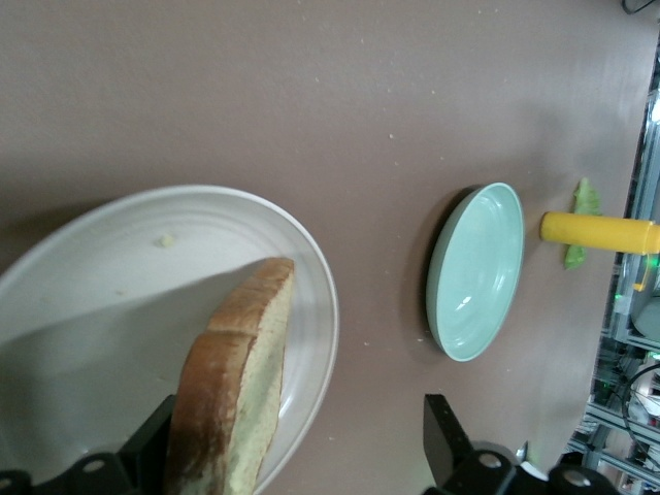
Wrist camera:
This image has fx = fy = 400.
[request] If you covered the right half of this photo with your hand, would most of the blue plate near [477, 253] still be visible?
[reply] No.
[request] After the wrist spins the camera 360 degrees about its viewing axis, where does the blue plate near [477, 253] appear, left or right?
[reply] Right.
[request] Suppose the image is mirrored so that its left and right trade places. Is the bread slice near [225, 413] then on the left or right side?
[reply] Right.
[request] Turning the picture 90 degrees anticlockwise into portrait, which half would hold the bread slice near [225, 413], the bottom or top?
[reply] Bottom.
